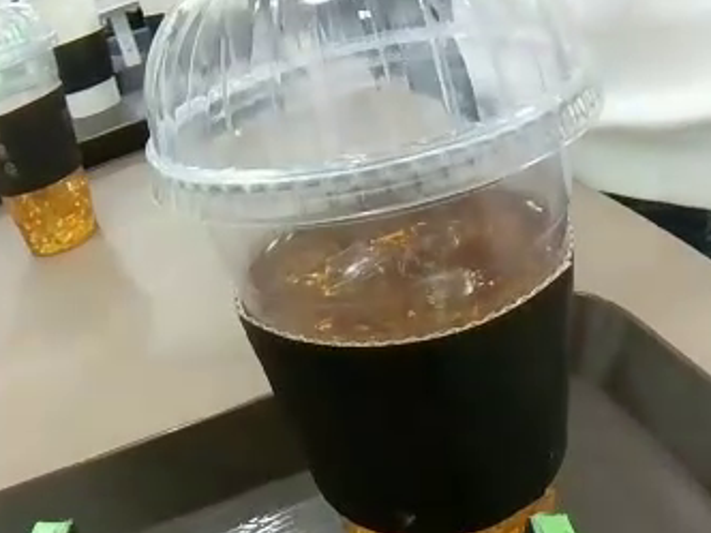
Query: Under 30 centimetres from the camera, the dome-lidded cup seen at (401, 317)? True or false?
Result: true
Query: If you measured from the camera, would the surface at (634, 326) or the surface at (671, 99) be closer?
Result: surface at (634, 326)
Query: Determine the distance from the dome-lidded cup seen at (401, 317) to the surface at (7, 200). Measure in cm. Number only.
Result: 45.0
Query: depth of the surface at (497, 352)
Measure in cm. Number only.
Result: 14.4
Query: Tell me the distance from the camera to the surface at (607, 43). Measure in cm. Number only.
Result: 43.1
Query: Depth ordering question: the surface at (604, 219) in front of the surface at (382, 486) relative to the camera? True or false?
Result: false
